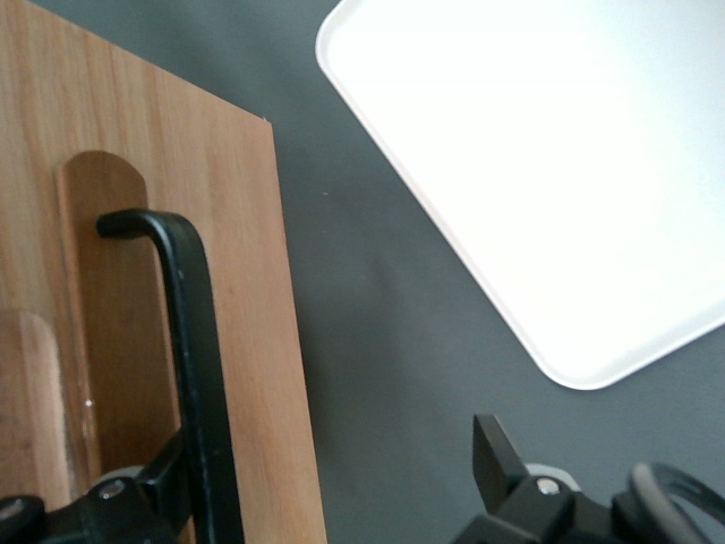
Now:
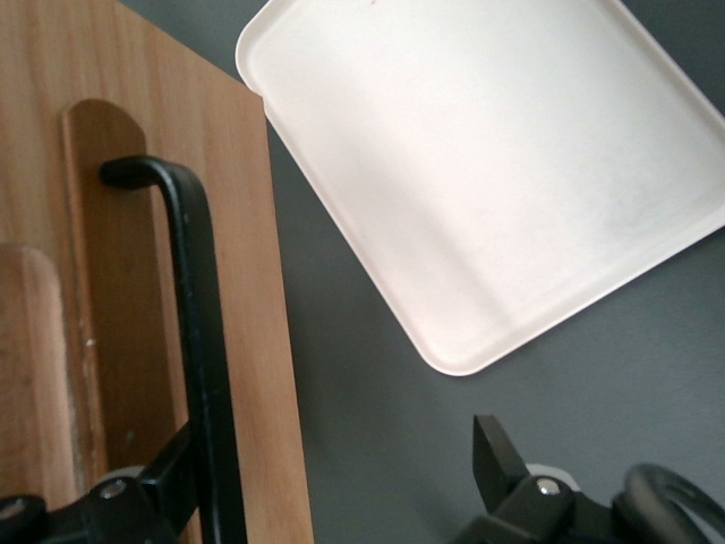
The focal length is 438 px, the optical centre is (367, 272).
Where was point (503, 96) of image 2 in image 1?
[635, 79]
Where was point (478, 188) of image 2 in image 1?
[605, 183]
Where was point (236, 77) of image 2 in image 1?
[317, 70]
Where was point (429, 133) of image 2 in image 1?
[546, 123]
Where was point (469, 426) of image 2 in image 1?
[596, 446]
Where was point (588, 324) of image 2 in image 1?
out of view
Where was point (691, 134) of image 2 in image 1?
out of view
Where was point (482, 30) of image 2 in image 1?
out of view
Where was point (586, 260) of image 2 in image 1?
out of view
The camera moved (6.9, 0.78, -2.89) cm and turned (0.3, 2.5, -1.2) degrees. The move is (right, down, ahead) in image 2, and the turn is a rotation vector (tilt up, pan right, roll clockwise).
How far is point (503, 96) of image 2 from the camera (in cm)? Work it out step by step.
In image 1: (635, 79)
Lens distortion: small
With the camera's turn undone = (635, 79) rotated by (-0.3, -2.5, 1.2) degrees = (613, 92)
Disparity in x = 613 − 503 = 110 px
Pixels from centre = 613 − 367 = 246 px
Depth = (focal length × move right − pixels from centre × move ahead) ÷ disparity = (438 × 6.9 − 246 × (-2.89)) ÷ 110 = (3022.2 − (-710.94)) ÷ 110 = 3733.14 ÷ 110 = 33.9 cm
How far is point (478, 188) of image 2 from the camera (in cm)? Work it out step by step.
In image 1: (605, 183)
Lens distortion: small
With the camera's turn undone = (605, 183) rotated by (-0.3, -2.5, 1.2) degrees = (582, 192)
Disparity in x = 582 − 478 = 104 px
Pixels from centre = 582 − 367 = 215 px
Depth = (focal length × move right − pixels from centre × move ahead) ÷ disparity = (438 × 6.9 − 215 × (-2.89)) ÷ 104 = (3022.2 − (-621.35)) ÷ 104 = 3643.55 ÷ 104 = 35.0 cm
